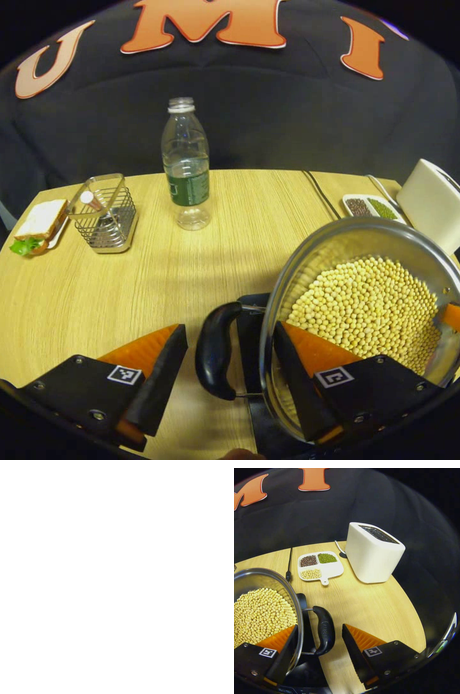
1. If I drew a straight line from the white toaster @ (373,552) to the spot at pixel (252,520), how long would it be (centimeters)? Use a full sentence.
The Euclidean distance from the white toaster @ (373,552) to the spot at pixel (252,520) measures 59 cm.
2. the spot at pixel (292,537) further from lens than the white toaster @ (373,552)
Yes
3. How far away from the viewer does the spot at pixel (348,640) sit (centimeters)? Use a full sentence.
The image puts the spot at pixel (348,640) at a depth of 12 cm.
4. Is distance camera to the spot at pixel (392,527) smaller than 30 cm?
No
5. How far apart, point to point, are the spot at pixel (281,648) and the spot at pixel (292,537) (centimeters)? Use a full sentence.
Going straight from the spot at pixel (281,648) to the spot at pixel (292,537) covers 59 cm.
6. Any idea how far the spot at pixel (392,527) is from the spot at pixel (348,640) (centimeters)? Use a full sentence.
The estimated distance from the spot at pixel (348,640) to the spot at pixel (392,527) is 83 cm.
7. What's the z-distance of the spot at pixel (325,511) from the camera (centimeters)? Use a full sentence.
The spot at pixel (325,511) has a depth from the camera of 40 cm.
